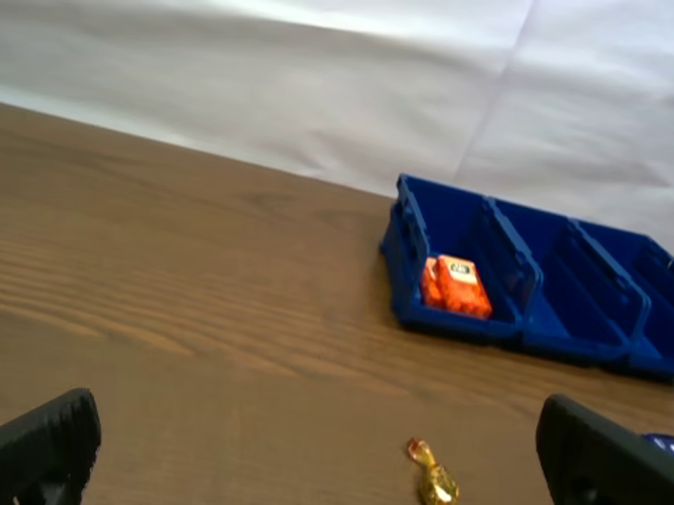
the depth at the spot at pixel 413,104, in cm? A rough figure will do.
55 cm.

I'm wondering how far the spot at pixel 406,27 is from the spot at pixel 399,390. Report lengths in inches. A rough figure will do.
15 in.

